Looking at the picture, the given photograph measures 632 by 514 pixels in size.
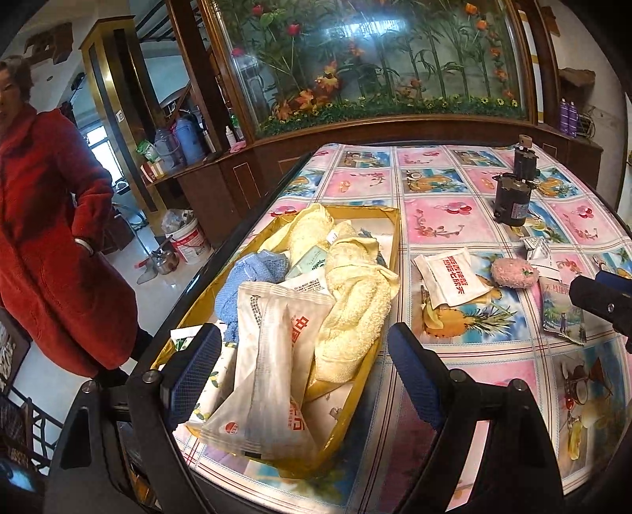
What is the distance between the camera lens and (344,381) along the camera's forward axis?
15.5 centimetres

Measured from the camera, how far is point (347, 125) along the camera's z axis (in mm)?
1182

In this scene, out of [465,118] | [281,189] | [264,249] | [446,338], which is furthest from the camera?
[465,118]

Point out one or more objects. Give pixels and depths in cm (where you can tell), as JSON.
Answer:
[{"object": "blue cloth", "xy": [253, 277]}, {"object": "long white packet", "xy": [273, 352], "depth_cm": 14.2}, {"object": "yellow towel", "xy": [356, 301], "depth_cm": 15.4}, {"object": "yellow tray", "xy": [389, 222]}]

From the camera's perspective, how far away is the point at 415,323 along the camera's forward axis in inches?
8.14

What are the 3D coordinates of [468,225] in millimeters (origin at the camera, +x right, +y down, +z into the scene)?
(234, -48, 286)

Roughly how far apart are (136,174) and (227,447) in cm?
234.8

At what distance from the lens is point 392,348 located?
10.5 centimetres

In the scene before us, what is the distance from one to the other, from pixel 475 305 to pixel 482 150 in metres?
0.558

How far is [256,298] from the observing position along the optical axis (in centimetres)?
16.8

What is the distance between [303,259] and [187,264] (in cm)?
196.7

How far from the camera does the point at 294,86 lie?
1.165m

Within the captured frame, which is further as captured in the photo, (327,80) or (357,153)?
(327,80)

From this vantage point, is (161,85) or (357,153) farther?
(161,85)

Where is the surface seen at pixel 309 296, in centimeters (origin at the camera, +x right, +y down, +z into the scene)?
(0.4, 2.6, 16.9)

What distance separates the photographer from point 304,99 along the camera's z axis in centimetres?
118.9

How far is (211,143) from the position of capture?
1477 millimetres

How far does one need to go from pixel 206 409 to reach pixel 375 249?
0.621ft
